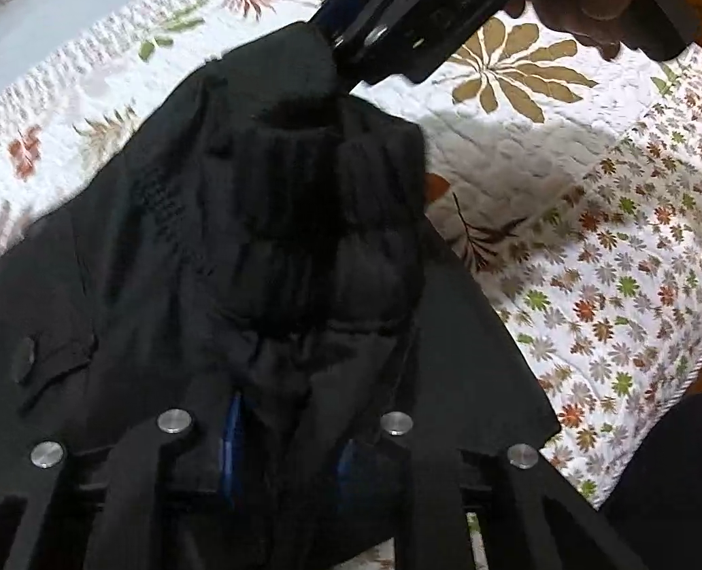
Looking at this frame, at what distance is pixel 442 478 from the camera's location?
69mm

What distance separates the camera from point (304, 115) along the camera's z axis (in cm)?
13.0

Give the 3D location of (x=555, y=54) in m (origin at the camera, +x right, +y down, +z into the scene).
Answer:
(0.182, -0.185, 0.283)

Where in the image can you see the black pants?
[215,274]

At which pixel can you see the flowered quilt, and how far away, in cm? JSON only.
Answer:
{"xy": [589, 240], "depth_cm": 21.9}

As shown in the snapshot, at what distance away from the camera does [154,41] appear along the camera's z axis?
39.0 cm

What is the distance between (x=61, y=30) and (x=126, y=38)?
0.807 feet

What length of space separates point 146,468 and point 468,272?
175mm

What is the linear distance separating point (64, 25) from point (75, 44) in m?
0.134

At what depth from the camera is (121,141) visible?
31.0 centimetres

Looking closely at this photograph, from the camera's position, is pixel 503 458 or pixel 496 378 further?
pixel 496 378

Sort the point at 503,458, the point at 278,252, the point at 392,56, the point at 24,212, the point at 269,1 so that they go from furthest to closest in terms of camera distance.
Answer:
the point at 269,1
the point at 24,212
the point at 278,252
the point at 392,56
the point at 503,458

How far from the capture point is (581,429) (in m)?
0.178

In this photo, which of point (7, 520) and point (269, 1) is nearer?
point (7, 520)

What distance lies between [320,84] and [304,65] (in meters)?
0.010

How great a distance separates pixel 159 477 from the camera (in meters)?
0.062

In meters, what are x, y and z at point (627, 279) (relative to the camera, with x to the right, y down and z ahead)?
(0.164, 0.001, 0.207)

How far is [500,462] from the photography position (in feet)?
0.246

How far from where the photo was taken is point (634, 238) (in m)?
0.216
